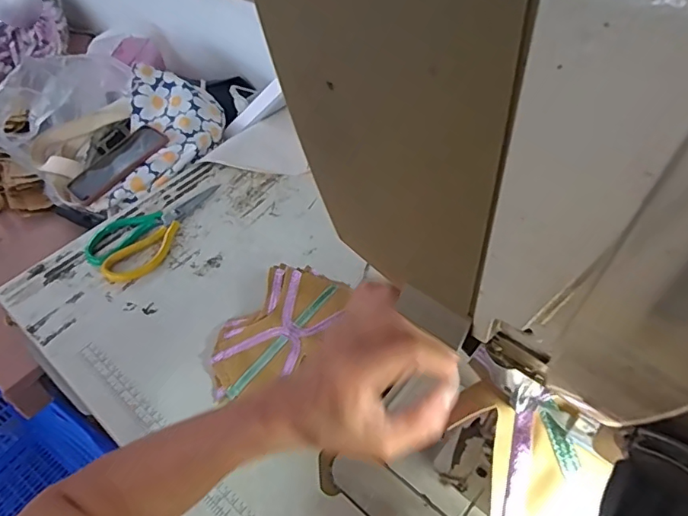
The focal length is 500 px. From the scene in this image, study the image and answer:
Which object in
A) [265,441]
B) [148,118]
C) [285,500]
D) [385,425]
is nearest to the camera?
[385,425]

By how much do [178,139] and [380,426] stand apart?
1.938 feet

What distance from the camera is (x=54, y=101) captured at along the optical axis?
75.4 centimetres

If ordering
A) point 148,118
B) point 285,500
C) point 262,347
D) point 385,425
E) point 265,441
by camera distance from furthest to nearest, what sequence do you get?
point 148,118 → point 262,347 → point 285,500 → point 265,441 → point 385,425

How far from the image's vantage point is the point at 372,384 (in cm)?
27.0

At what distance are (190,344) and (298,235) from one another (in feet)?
0.625

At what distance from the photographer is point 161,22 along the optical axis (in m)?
1.073

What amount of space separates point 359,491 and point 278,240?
0.305 m

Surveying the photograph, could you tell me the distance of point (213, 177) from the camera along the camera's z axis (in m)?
0.709

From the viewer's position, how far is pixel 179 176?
0.714 m

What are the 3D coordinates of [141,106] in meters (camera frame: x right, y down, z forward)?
(-0.321, -0.240, 0.773)

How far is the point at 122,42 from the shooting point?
3.111 feet

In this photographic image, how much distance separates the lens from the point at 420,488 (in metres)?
0.424

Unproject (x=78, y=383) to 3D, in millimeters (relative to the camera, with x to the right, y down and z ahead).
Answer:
(-268, 127, 488)

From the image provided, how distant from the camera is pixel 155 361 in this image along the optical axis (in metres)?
0.513

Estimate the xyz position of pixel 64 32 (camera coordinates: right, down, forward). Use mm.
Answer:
(-641, -517, 1103)

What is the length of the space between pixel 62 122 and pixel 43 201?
127mm

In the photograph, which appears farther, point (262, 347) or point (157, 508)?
point (262, 347)

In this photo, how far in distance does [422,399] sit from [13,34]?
1203mm

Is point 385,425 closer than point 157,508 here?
Yes

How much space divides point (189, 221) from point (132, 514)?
390 mm

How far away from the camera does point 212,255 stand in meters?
0.611

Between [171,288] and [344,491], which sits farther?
[171,288]
